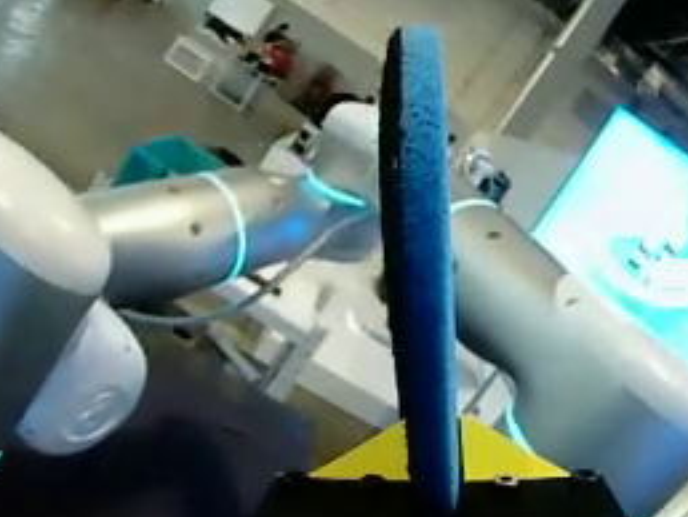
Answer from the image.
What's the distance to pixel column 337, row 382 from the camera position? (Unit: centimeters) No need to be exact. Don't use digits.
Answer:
two hundred seventy-nine centimetres
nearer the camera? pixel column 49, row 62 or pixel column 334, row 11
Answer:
pixel column 49, row 62
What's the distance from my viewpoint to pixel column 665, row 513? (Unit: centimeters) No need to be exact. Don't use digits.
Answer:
thirty-one centimetres
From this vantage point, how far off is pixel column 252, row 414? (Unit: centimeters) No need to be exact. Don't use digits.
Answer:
one hundred centimetres
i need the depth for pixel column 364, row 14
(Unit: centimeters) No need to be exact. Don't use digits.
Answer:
eight hundred twenty-three centimetres
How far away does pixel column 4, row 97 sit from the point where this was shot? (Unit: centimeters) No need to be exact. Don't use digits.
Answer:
three hundred twenty-seven centimetres
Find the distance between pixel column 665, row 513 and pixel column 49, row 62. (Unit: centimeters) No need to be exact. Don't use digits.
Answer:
five hundred twenty-five centimetres
